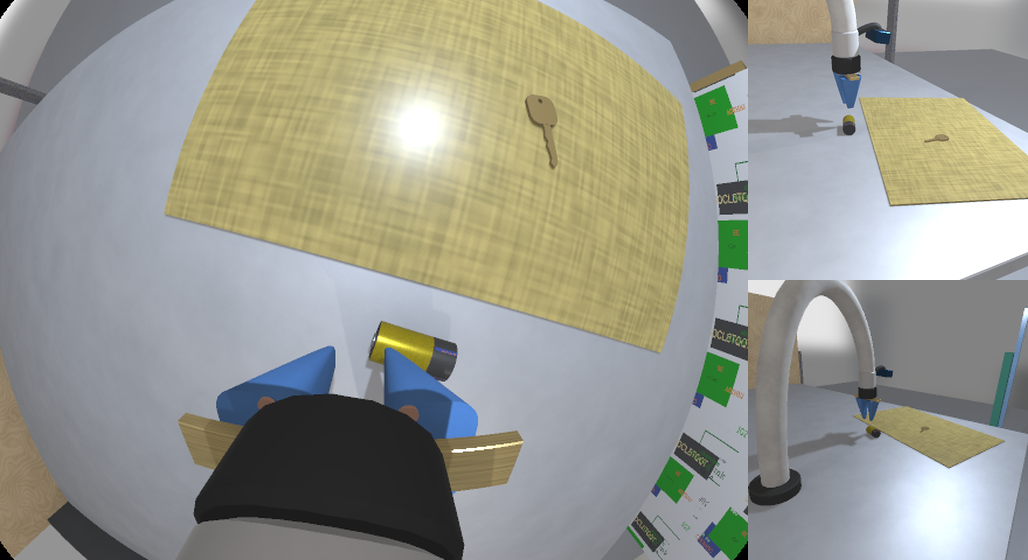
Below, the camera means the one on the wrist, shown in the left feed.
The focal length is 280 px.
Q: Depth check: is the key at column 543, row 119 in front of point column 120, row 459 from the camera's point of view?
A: Yes
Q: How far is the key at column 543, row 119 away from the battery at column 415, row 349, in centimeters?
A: 18.7 centimeters
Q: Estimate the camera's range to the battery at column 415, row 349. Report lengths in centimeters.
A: 16.0 centimeters
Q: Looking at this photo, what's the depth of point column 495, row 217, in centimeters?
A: 17.2 centimeters
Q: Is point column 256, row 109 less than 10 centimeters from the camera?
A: No
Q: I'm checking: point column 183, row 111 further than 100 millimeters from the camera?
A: Yes
